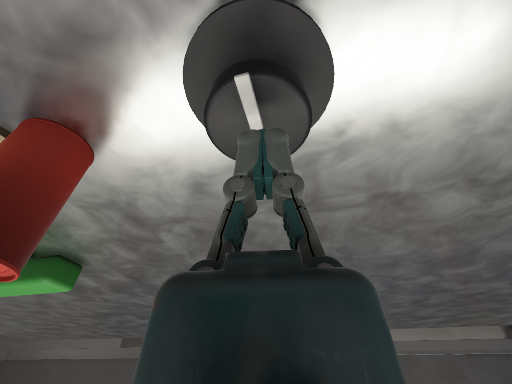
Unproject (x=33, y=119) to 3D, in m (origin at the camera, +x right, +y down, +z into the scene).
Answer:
(-0.190, -0.062, 0.205)

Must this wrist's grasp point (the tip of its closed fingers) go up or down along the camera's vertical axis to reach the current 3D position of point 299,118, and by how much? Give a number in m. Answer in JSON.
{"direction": "up", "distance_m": 0.026}

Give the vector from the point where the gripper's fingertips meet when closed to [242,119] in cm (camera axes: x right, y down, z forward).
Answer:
(-1.2, -2.5, 2.6)

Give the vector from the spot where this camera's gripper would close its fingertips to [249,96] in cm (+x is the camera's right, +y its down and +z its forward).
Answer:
(-0.7, -3.3, 1.1)

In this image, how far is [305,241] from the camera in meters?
0.081

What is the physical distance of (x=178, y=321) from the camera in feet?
0.177

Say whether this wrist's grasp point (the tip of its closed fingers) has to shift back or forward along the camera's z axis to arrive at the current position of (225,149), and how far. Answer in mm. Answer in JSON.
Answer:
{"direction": "forward", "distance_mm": 44}

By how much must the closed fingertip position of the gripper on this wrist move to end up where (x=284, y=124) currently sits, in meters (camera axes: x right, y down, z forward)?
(0.014, -0.023, 0.029)

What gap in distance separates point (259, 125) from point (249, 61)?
0.114ft

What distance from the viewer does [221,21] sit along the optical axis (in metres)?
0.144

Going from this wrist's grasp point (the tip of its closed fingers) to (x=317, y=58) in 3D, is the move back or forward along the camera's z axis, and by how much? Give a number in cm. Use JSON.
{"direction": "forward", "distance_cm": 4.1}

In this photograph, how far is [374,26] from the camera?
15.2cm

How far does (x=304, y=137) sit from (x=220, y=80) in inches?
2.42

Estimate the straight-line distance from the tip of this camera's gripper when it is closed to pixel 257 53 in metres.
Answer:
0.083

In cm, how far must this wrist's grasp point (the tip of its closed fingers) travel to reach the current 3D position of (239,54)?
8.4

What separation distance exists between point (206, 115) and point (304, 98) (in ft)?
0.191

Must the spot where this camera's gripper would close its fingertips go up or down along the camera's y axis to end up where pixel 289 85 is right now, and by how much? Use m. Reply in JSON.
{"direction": "up", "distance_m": 0.039}

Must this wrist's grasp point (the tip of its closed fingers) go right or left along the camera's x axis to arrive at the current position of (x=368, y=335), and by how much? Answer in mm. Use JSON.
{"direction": "right", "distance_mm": 19}

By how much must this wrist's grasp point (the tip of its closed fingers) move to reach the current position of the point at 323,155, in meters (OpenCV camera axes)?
(0.063, -0.017, 0.117)

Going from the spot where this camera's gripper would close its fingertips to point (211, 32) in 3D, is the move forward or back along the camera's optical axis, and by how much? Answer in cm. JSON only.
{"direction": "forward", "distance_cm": 3.0}
